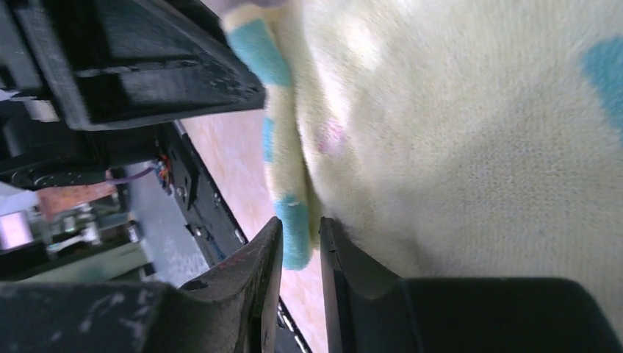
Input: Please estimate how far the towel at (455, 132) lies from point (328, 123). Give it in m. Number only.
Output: 0.051
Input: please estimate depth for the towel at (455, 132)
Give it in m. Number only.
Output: 0.104
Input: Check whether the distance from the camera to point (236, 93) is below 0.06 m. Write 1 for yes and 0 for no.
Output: 0
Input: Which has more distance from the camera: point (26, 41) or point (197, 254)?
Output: point (197, 254)
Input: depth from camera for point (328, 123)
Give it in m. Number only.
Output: 0.133
